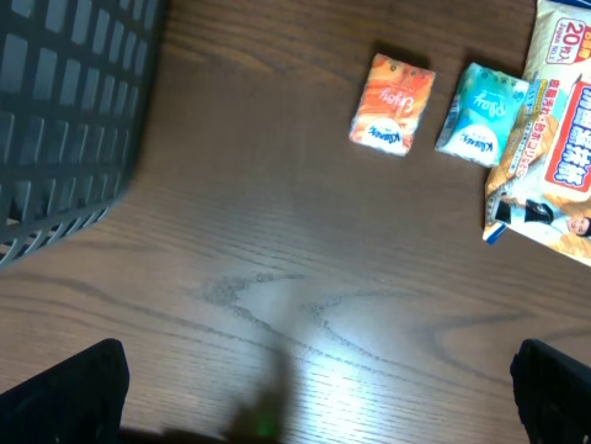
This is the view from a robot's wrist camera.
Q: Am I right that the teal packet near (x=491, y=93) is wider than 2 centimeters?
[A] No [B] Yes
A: [B] Yes
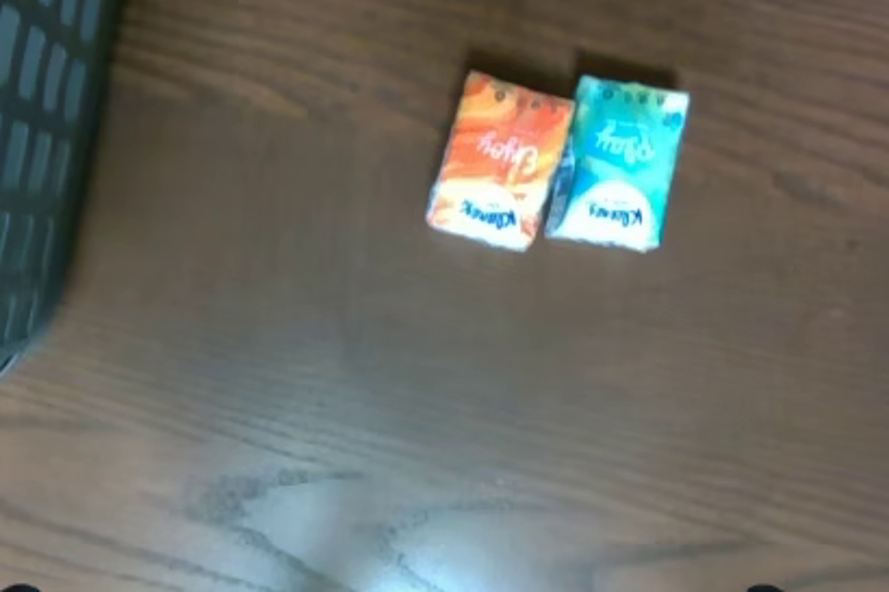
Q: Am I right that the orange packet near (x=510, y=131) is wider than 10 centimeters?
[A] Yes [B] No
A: [B] No
